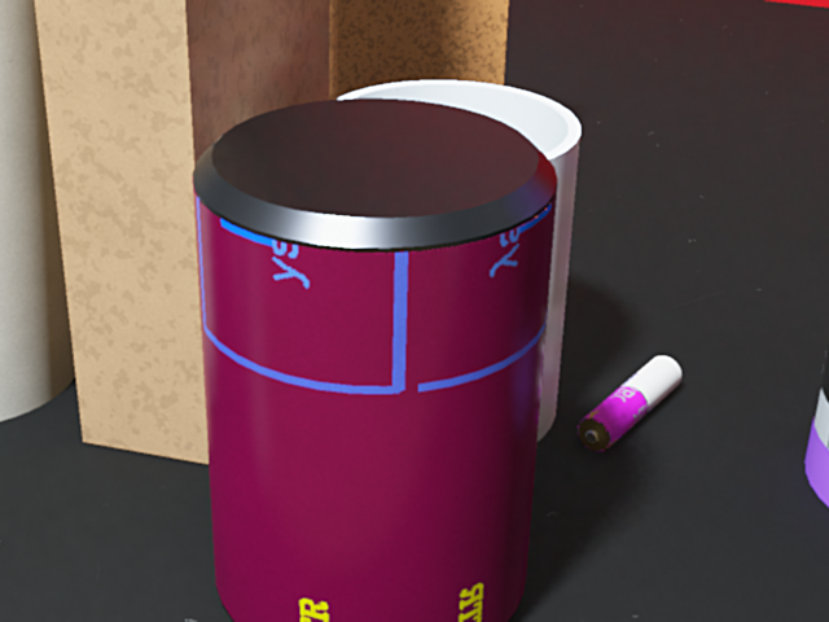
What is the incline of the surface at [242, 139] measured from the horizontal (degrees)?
Around 0°
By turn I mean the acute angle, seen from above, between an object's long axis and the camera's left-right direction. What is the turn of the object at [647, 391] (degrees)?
Around 54°
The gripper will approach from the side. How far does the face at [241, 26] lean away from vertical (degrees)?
Around 0°
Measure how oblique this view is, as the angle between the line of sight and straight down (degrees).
Around 62°
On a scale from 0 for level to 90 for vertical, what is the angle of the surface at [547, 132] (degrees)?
Around 90°
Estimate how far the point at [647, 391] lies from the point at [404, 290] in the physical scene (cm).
Around 15.8 centimeters
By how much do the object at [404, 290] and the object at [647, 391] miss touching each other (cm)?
Around 4.4 centimeters
